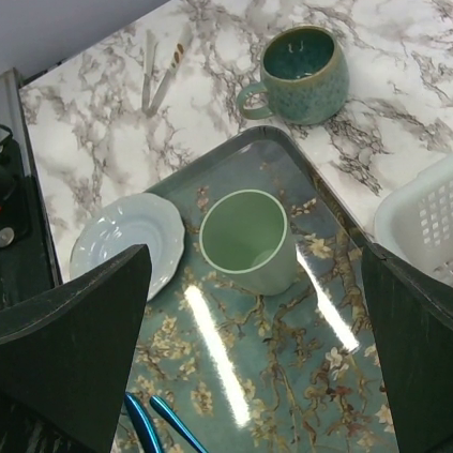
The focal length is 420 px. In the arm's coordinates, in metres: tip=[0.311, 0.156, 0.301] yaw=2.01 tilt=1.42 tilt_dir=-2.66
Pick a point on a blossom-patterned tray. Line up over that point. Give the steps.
Blossom-patterned tray: pixel (262, 373)
Going straight down, the gripper lands at: (334, 374)
Gap right in the picture ≈ -0.069 m
Gap up in the picture ≈ 0.005 m
Picture right, in the arm's axes = (cos(yaw), sin(yaw)) = (cos(2.01), sin(2.01)) = (-0.425, 0.905)
Picture up, in the arm's axes = (-sin(yaw), cos(yaw)) = (-0.905, -0.425)
Move = gap right · picture right + gap up · picture up = -0.069 · (-0.425, 0.905) + 0.005 · (-0.905, -0.425) = (0.025, -0.065) m
Target = tip + move = (0.311, 0.156) + (0.025, -0.065) = (0.336, 0.091) m
Distance to move = √(0.025² + (-0.065)²) = 0.070 m
Lined up already (within 0.02 m)? 0.070 ≥ 0.02, so no
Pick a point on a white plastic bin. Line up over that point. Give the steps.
White plastic bin: pixel (422, 220)
Going straight down, the gripper lands at: (334, 374)
Gap right in the picture ≈ 0.093 m
Gap up in the picture ≈ 0.113 m
Picture right, in the arm's axes = (cos(yaw), sin(yaw)) = (cos(2.01), sin(2.01)) = (-0.425, 0.905)
Picture up, in the arm's axes = (-sin(yaw), cos(yaw)) = (-0.905, -0.425)
Move = gap right · picture right + gap up · picture up = 0.093 · (-0.425, 0.905) + 0.113 · (-0.905, -0.425) = (-0.142, 0.036) m
Target = tip + move = (0.311, 0.156) + (-0.142, 0.036) = (0.169, 0.192) m
Distance to move = √((-0.142)² + 0.036²) = 0.146 m
Lined up already (within 0.02 m)? 0.146 ≥ 0.02, so no
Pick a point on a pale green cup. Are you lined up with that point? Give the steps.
Pale green cup: pixel (245, 238)
Going straight down, the gripper lands at: (334, 374)
Gap right in the picture ≈ -0.073 m
Gap up in the picture ≈ 0.124 m
Picture right, in the arm's axes = (cos(yaw), sin(yaw)) = (cos(2.01), sin(2.01)) = (-0.425, 0.905)
Picture up, in the arm's axes = (-sin(yaw), cos(yaw)) = (-0.905, -0.425)
Move = gap right · picture right + gap up · picture up = -0.073 · (-0.425, 0.905) + 0.124 · (-0.905, -0.425) = (-0.081, -0.119) m
Target = tip + move = (0.311, 0.156) + (-0.081, -0.119) = (0.230, 0.037) m
Distance to move = √((-0.081)² + (-0.119)²) = 0.144 m
Lined up (within 0.02 m)? 0.144 ≥ 0.02, so no
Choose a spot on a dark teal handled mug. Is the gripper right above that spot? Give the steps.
Dark teal handled mug: pixel (293, 64)
Going straight down, the gripper lands at: (334, 374)
Gap right in the picture ≈ -0.017 m
Gap up in the picture ≈ 0.365 m
Picture right, in the arm's axes = (cos(yaw), sin(yaw)) = (cos(2.01), sin(2.01)) = (-0.425, 0.905)
Picture up, in the arm's axes = (-sin(yaw), cos(yaw)) = (-0.905, -0.425)
Move = gap right · picture right + gap up · picture up = -0.017 · (-0.425, 0.905) + 0.365 · (-0.905, -0.425) = (-0.323, -0.171) m
Target = tip + move = (0.311, 0.156) + (-0.323, -0.171) = (-0.012, -0.015) m
Distance to move = √((-0.323)² + (-0.171)²) = 0.365 m
Lined up (within 0.02 m)? 0.365 ≥ 0.02, so no
